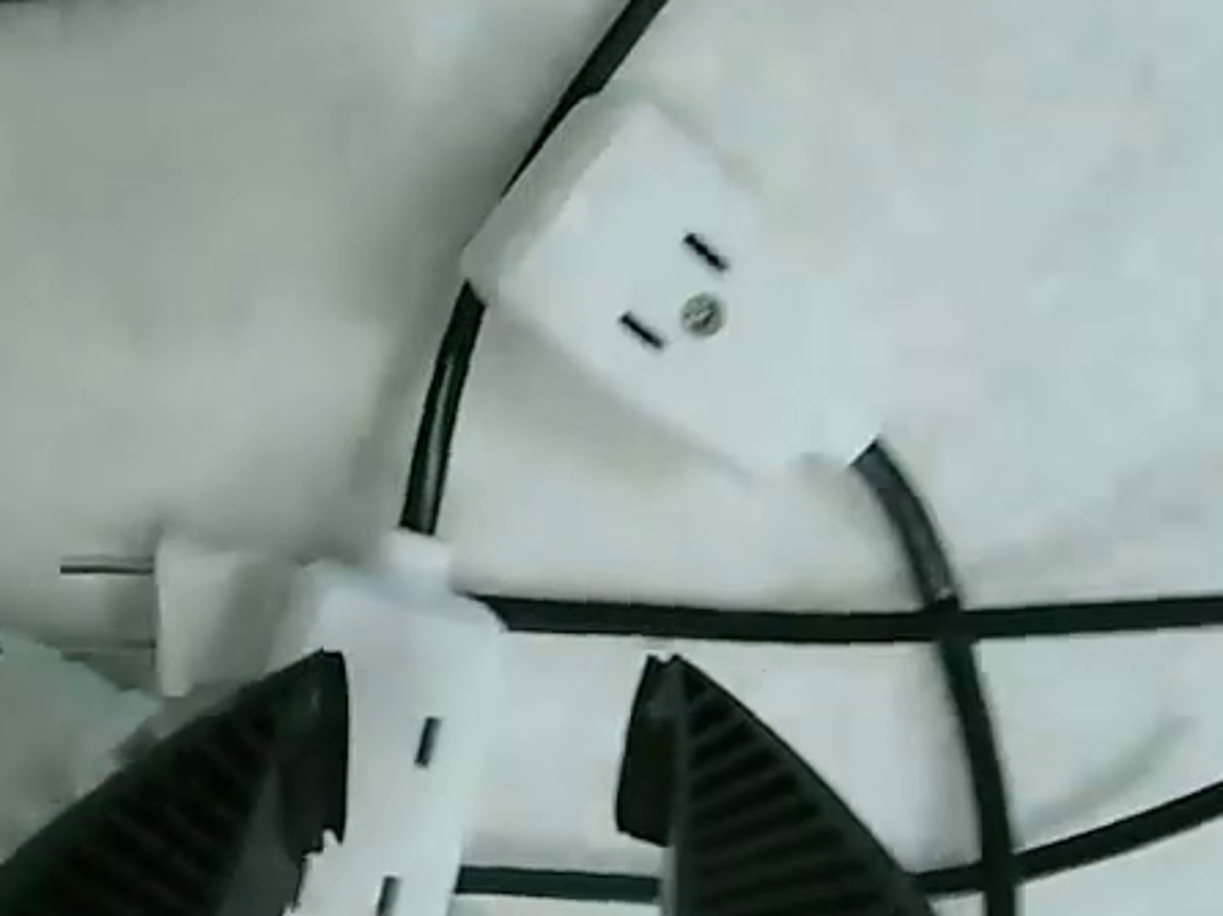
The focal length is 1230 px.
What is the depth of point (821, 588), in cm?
17.9
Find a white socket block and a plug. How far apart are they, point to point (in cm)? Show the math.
White socket block: pixel (420, 648), depth ≈ 15.9 cm
Plug: pixel (626, 250), depth ≈ 14.6 cm
Offset across the image ≈ 5.4 cm
Depth offset = 15.9 - 14.6 = 1.3 cm
Distance = √(offset across the image² + depth offset²) = √(5.4² + 1.3²) = 5.6 cm
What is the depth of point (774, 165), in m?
0.165
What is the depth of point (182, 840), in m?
0.103
